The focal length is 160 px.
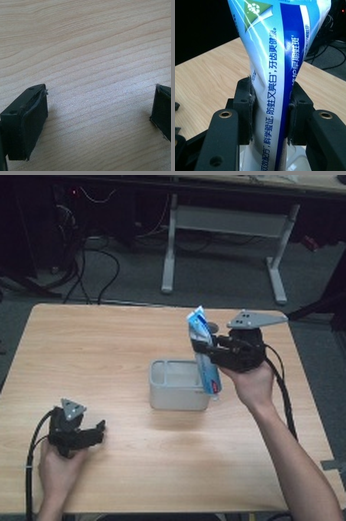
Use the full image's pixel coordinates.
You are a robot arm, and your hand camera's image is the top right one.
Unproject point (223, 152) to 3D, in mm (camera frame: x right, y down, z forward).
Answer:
(-12, 22, 51)

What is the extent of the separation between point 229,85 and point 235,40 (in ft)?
0.837

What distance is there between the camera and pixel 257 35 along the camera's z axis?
3.02 inches

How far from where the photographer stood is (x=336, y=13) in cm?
168.8

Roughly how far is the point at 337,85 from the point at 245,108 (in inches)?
16.10

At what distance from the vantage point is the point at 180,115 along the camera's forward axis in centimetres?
36.8

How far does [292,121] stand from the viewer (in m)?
0.079

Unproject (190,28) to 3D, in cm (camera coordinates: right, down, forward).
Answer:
(-34.2, -27.6, 73.8)

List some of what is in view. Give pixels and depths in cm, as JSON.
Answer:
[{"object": "toothpaste tube", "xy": [274, 53], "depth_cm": 7.5}]

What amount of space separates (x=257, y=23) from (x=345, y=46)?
1937 millimetres

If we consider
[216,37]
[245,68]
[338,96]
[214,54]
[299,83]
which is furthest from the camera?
[216,37]

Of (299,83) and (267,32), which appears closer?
(267,32)

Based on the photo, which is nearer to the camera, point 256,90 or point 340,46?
point 256,90

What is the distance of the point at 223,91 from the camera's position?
16.46 inches

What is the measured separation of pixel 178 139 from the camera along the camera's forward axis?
2.31 inches

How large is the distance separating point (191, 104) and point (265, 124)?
0.360 metres

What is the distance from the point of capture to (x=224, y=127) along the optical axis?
2.48 inches

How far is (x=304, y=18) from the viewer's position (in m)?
0.078
